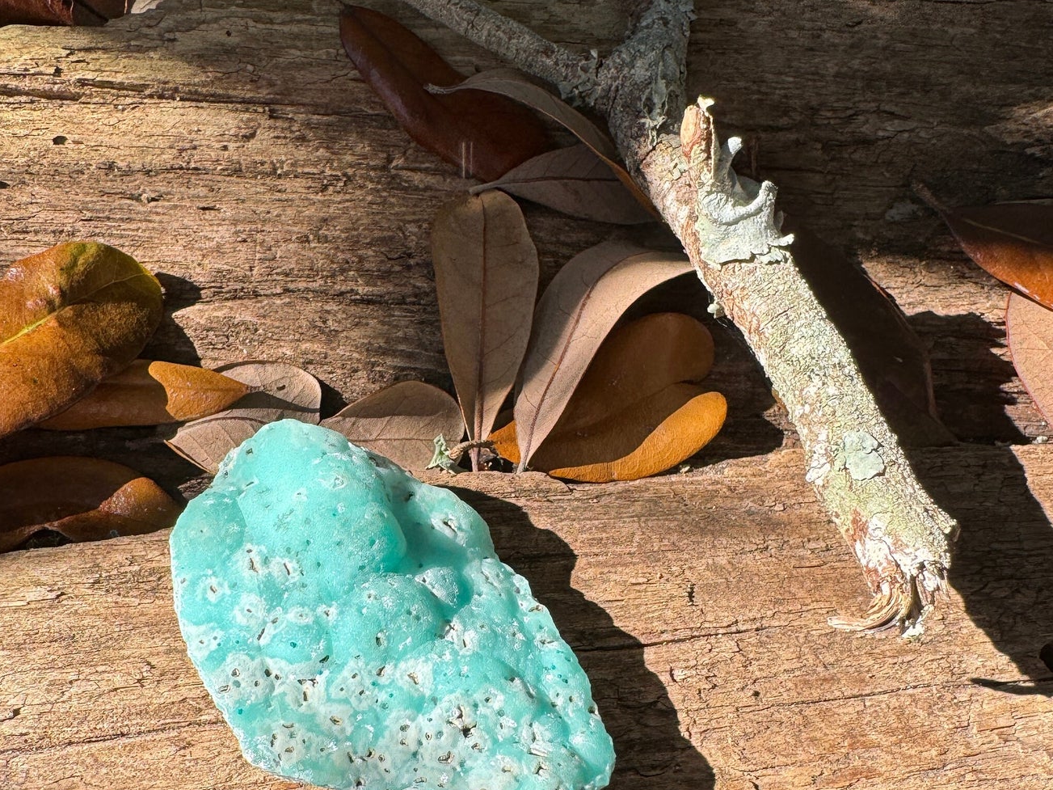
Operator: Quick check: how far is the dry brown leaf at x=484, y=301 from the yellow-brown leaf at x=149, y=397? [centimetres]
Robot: 6.2
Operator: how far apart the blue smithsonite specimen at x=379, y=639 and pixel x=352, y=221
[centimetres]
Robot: 9.2
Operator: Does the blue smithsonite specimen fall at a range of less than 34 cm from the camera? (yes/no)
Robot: yes
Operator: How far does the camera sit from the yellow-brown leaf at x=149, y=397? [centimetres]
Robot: 25.8
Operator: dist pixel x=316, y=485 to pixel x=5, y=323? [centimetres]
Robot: 6.3
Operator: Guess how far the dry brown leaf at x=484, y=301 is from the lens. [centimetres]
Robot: 27.0
